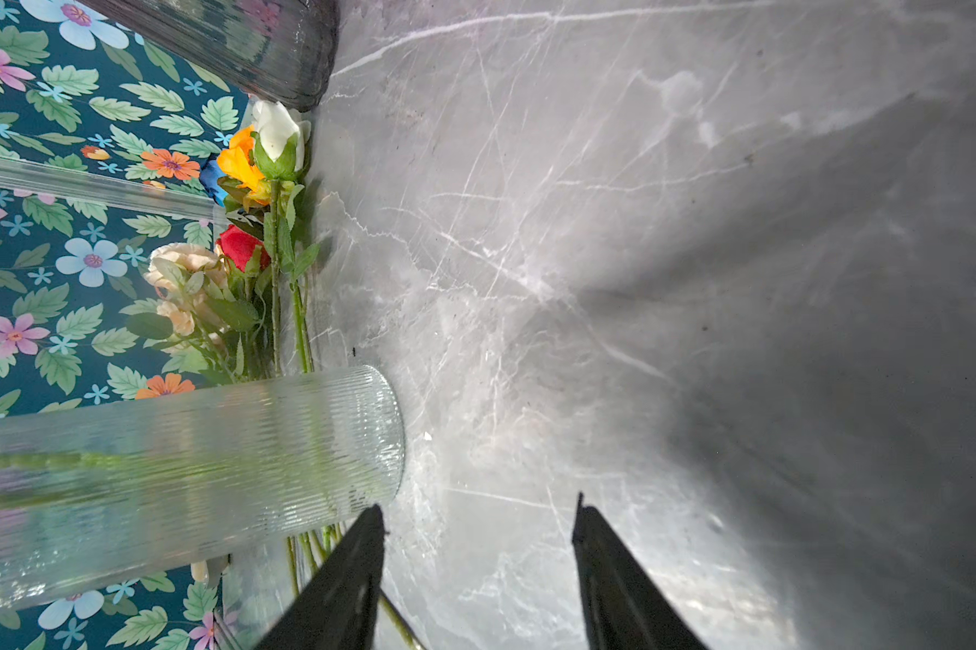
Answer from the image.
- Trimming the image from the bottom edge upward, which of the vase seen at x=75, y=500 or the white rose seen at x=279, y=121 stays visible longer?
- The white rose.
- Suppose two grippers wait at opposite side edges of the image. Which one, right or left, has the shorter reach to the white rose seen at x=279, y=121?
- Left.
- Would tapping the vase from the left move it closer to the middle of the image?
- Yes.
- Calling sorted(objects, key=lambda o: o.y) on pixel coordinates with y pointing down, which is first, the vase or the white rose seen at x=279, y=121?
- The white rose.
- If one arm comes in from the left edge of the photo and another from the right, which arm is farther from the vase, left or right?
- Right.
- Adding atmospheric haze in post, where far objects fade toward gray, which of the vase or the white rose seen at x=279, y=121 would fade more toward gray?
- The white rose.
